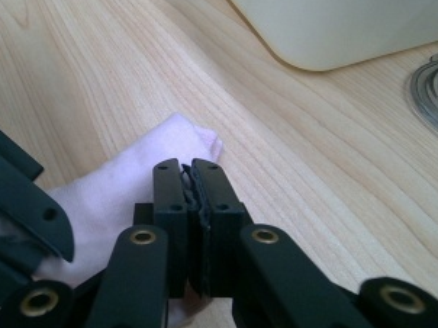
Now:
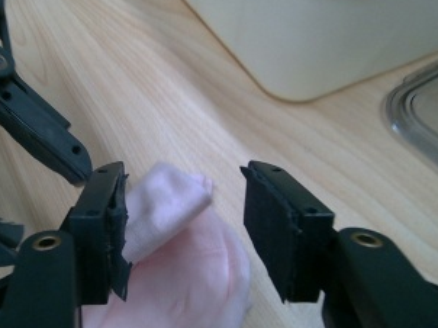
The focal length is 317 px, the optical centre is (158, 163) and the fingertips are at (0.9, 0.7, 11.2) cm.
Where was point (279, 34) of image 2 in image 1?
out of view
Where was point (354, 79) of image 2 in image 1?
[374, 54]
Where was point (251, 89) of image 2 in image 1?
[261, 53]
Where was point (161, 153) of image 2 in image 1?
[156, 115]
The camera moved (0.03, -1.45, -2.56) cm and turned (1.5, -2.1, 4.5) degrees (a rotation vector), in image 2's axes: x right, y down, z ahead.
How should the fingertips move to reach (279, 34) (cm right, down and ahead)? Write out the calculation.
In image 1: out of view, so can't triangulate
Depth ≈ 16.9 cm
Right of the camera = (x - centre x) * depth / focal length = (279 - 158) * 16.9 / 317 = 6.5 cm
Down from the camera = (y - centre y) * depth / focal length = (34 - 163) * 16.9 / 317 = -6.9 cm
Offset = (right, down, depth) - fingertips = (6.5, -6.9, 16.9) - (0.9, 0.7, 11.2) = (5.6, -7.6, 5.7) cm
Between the fingers? no
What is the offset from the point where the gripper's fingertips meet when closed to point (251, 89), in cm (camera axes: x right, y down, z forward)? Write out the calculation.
In image 1: (261, 53)
Lens distortion: small
With the camera's turn undone = (261, 53) rotated by (-1.5, 2.1, -4.5) degrees = (264, 53)
Disparity in y = 53 - 89 = -36 px
Pixels from centre = 53 - 163 = -110 px
Depth = (focal length * move down - pixels from centre * move ahead) / disparity = (317 * (-1.45) - (-110) * (-2.56)) / (-36) = (-459.65 - 281.6) / (-36) = -741.25 / (-36) = 20.6 cm
Right of the camera = (x - centre x) * depth / focal length = (251 - 158) * 20.6 / 317 = 6.0 cm
Down from the camera = (y - centre y) * depth / focal length = (89 - 163) * 20.6 / 317 = -4.8 cm
Offset = (right, down, depth) - fingertips = (6.0, -4.8, 20.6) - (0.9, 0.7, 11.2) = (5.1, -5.5, 9.4) cm
Between the fingers? no
